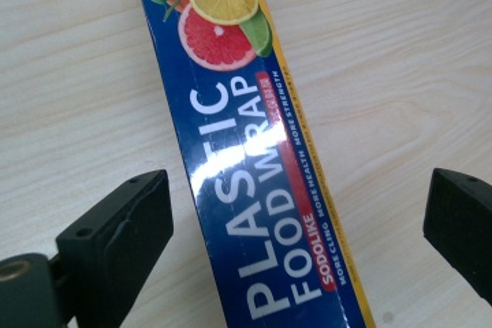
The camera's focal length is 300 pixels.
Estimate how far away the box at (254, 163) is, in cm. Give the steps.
True size ≈ 4.7 cm
Endpoints: (190, 181), (314, 148)
Size in the image = √((314 - 190)² + (181 - 148)²) = 128 px
Depth = focal length × true size / size in the image = 300 × 4.7 / 128 = 11.0 cm
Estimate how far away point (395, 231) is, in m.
0.174
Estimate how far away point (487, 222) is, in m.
0.072
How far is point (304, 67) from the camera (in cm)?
18.3
